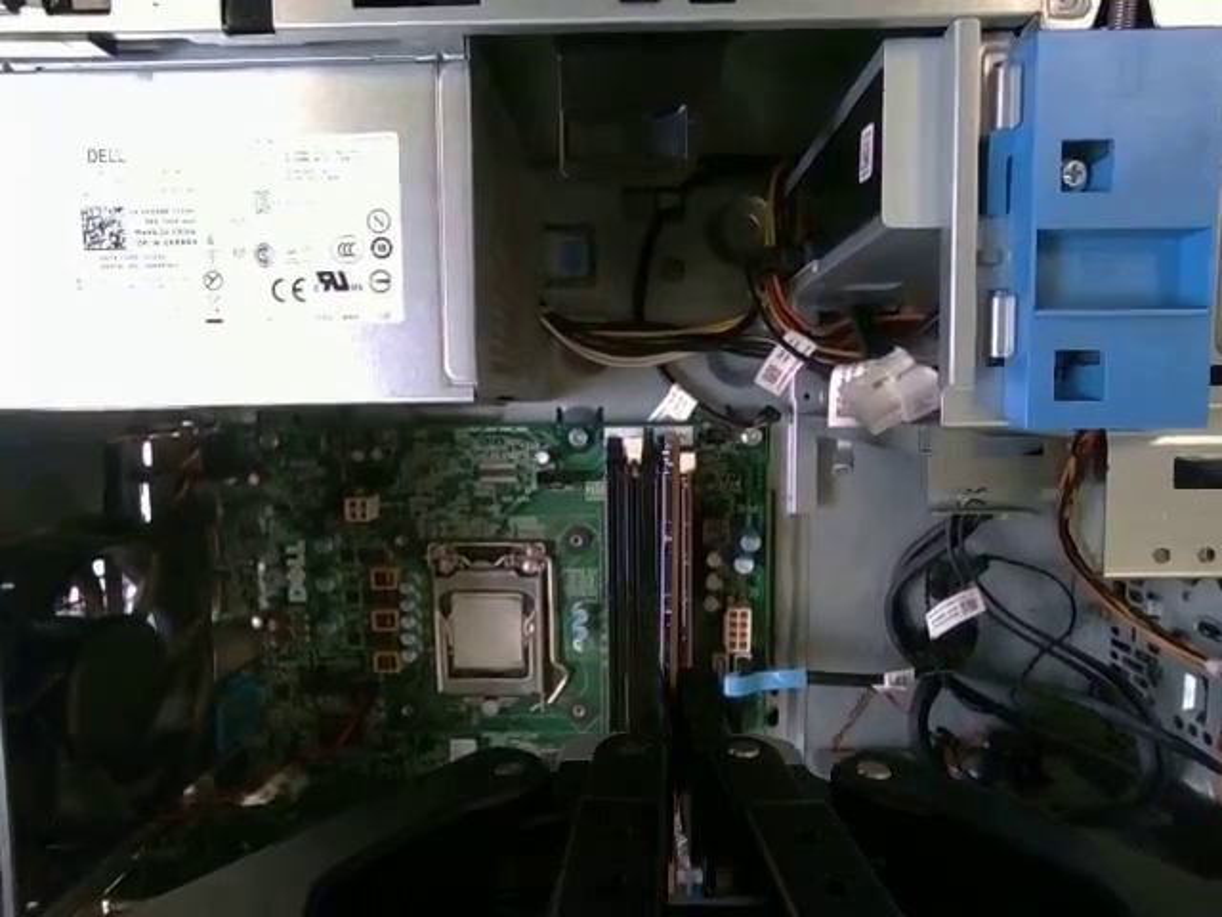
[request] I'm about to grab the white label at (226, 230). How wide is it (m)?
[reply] Something like 0.04 metres.
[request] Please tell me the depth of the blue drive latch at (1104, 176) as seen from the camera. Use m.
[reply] That's 0.16 metres.
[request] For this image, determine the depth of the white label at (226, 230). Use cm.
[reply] The camera is 17 centimetres from the white label at (226, 230).
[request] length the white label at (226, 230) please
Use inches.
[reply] It measures roughly 3 inches.
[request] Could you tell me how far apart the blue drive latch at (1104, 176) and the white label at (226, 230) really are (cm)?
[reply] The distance is about 19 centimetres.
